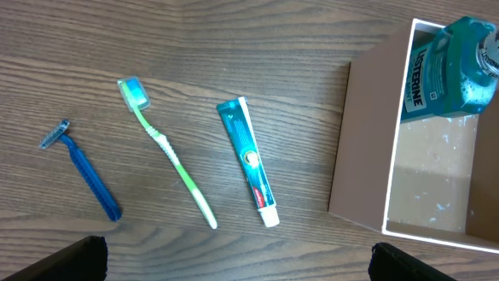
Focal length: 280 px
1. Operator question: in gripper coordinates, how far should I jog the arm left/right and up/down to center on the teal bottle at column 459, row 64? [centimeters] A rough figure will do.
Right 17 cm and up 4 cm
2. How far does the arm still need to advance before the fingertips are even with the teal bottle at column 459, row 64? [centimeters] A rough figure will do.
14 cm
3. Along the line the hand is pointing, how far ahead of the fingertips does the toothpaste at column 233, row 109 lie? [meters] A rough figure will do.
0.23 m
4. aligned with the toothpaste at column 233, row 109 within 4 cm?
Yes
